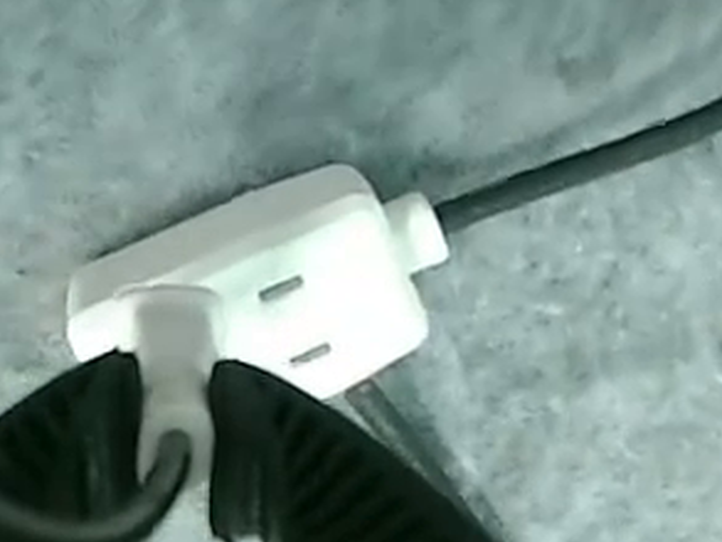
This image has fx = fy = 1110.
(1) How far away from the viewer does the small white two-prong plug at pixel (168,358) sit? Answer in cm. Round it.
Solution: 13 cm
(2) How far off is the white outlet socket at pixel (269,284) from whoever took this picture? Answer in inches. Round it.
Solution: 6 in
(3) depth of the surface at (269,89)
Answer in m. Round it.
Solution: 0.16 m
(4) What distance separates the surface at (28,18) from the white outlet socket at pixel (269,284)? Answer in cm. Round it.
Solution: 5 cm
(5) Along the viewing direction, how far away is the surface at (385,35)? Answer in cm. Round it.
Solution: 16 cm
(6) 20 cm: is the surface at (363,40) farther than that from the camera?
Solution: No
